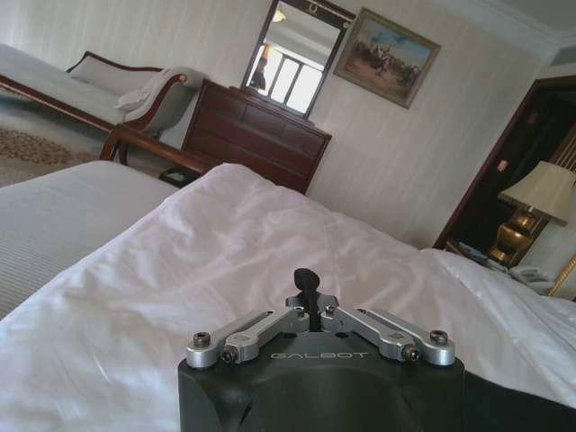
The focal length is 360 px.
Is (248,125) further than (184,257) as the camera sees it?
Yes

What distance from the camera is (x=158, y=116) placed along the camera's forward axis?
2819 mm

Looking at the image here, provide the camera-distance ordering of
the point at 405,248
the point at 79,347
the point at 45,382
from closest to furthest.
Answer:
the point at 45,382, the point at 79,347, the point at 405,248

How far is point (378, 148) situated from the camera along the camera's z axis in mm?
3537

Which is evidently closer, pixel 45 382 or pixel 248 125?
pixel 45 382

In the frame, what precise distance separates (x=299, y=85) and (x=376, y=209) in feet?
4.833

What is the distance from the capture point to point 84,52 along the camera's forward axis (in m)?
3.271

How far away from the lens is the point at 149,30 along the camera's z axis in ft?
10.551

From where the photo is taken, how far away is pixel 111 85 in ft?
10.608

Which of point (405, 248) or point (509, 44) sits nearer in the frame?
point (405, 248)

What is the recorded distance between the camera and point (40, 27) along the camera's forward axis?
126.46 inches

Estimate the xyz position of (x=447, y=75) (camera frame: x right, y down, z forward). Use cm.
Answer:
(148.6, -137.6, 331.9)

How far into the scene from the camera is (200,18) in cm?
318.5

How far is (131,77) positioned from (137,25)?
47.2 cm

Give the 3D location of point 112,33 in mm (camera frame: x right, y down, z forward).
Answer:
(-1634, -1722, 3227)

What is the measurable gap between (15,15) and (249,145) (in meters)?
2.447

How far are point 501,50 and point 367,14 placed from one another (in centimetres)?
129.4

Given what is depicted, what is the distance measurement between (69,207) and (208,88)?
2.158 m

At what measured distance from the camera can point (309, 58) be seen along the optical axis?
3.255 meters

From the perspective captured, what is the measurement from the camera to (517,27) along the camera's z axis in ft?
10.454

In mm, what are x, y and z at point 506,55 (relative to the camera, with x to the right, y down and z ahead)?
(2005, -1538, 3261)

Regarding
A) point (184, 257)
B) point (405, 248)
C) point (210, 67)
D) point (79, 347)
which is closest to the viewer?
point (79, 347)

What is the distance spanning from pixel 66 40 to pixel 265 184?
9.927 feet
